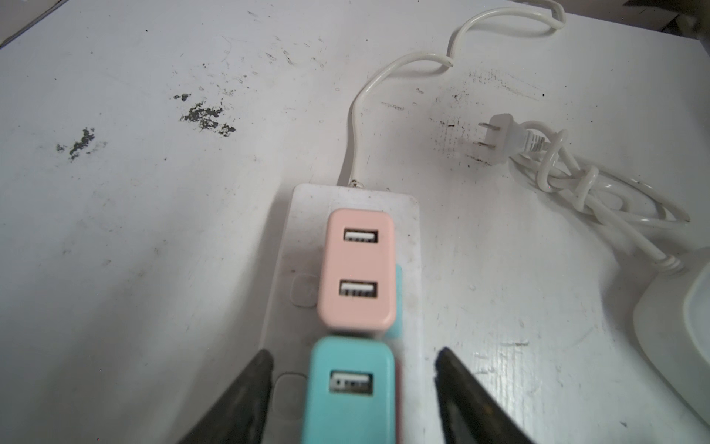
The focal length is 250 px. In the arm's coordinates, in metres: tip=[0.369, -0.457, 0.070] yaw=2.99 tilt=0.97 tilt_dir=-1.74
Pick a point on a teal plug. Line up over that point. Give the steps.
Teal plug: at (350, 387)
Where the gripper would land: (351, 360)
Error right in the picture ~ -0.001 m
Error up in the picture ~ -0.007 m
Picture right, in the arm's axes = (cos(yaw), sin(yaw)) = (cos(2.99), sin(2.99)) = (-0.989, 0.151)
Picture up, in the arm's axes = (-sin(yaw), cos(yaw)) = (-0.151, -0.989)
Move = error right * picture right + error up * picture up = -0.001 * (-0.989, 0.151) + (-0.007) * (-0.151, -0.989) = (0.002, 0.007) m
Goal = tip + move = (0.369, -0.457) + (0.002, 0.007) = (0.371, -0.450) m
Length of the move = sqrt(0.002**2 + 0.007**2) = 0.007 m
Already lined up (within 0.02 m)? 0.007 < 0.02, so yes
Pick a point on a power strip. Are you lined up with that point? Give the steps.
Power strip: at (409, 246)
Where the gripper would land: (351, 360)
Error right in the picture ~ 0.034 m
Error up in the picture ~ 0.052 m
Picture right, in the arm's axes = (cos(yaw), sin(yaw)) = (cos(2.99), sin(2.99)) = (-0.989, 0.151)
Picture up, in the arm's axes = (-sin(yaw), cos(yaw)) = (-0.151, -0.989)
Move = error right * picture right + error up * picture up = 0.034 * (-0.989, 0.151) + 0.052 * (-0.151, -0.989) = (-0.041, -0.046) m
Goal = tip + move = (0.369, -0.457) + (-0.041, -0.046) = (0.328, -0.503) m
Length of the move = sqrt((-0.041)**2 + (-0.046)**2) = 0.062 m
Lined up (within 0.02 m)? 0.062 >= 0.02, so no
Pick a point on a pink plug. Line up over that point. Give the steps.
Pink plug: at (357, 269)
Where the gripper would land: (351, 360)
Error right in the picture ~ 0.002 m
Error up in the picture ~ 0.025 m
Picture right, in the arm's axes = (cos(yaw), sin(yaw)) = (cos(2.99), sin(2.99)) = (-0.989, 0.151)
Picture up, in the arm's axes = (-sin(yaw), cos(yaw)) = (-0.151, -0.989)
Move = error right * picture right + error up * picture up = 0.002 * (-0.989, 0.151) + 0.025 * (-0.151, -0.989) = (-0.006, -0.024) m
Goal = tip + move = (0.369, -0.457) + (-0.006, -0.024) = (0.363, -0.481) m
Length of the move = sqrt((-0.006)**2 + (-0.024)**2) = 0.025 m
Already lined up (within 0.02 m)? 0.025 >= 0.02, so no
